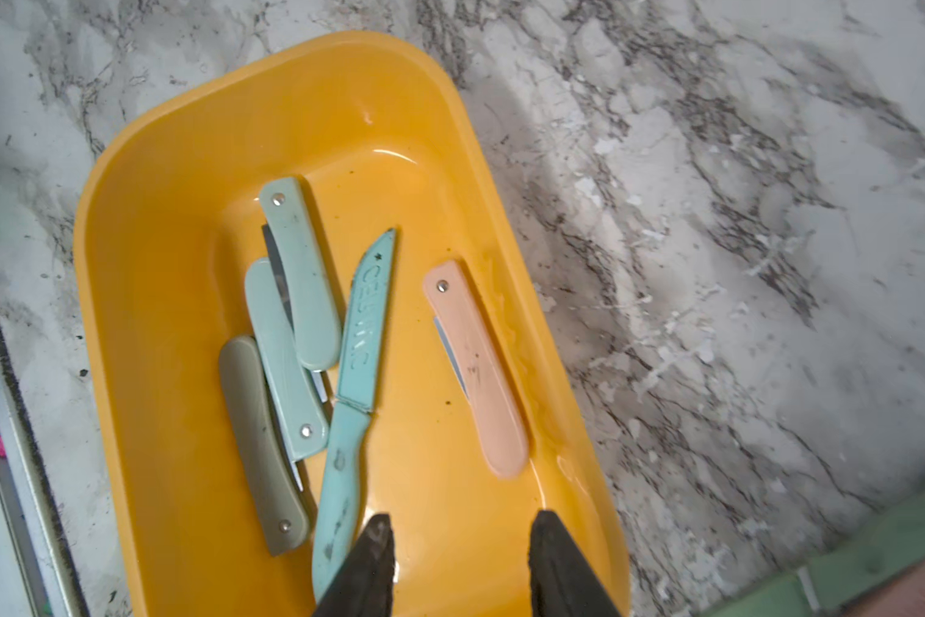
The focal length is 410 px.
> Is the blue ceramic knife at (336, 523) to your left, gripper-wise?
yes
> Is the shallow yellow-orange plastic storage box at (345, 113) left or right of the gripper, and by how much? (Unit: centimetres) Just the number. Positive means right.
-5.4
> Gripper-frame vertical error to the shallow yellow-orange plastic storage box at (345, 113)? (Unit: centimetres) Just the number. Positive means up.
7.5
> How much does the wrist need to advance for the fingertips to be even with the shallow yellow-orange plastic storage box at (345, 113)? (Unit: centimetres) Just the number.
15.8
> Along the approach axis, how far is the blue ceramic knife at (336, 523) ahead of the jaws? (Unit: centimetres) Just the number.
6.4
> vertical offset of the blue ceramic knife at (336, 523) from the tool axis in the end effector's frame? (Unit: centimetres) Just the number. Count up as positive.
-8.1
